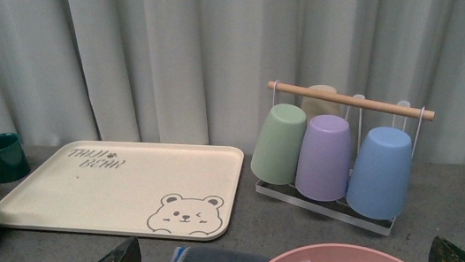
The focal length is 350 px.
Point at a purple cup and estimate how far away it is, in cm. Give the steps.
Location: (324, 157)
Edge pixels: (318, 200), (331, 115)
Size in pixels = sqrt((331 - 318)^2 + (200 - 115)^2) = 86 px
Actual size ≈ 12.0 cm
Depth = focal length * actual size / size in pixels = 350 * 12.0 / 86 = 48.8 cm
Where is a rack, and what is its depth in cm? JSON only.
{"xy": [351, 99], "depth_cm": 52.2}
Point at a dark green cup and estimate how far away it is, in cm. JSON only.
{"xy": [0, 154], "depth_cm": 62.4}
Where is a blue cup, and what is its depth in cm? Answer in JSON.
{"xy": [379, 171], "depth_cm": 43.7}
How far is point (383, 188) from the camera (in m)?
0.445
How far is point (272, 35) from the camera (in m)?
0.599
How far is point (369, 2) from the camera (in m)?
0.592
